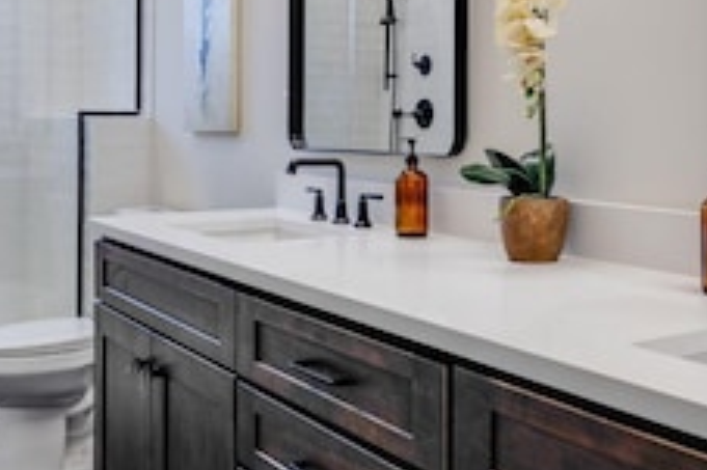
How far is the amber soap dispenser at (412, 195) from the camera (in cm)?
203.3
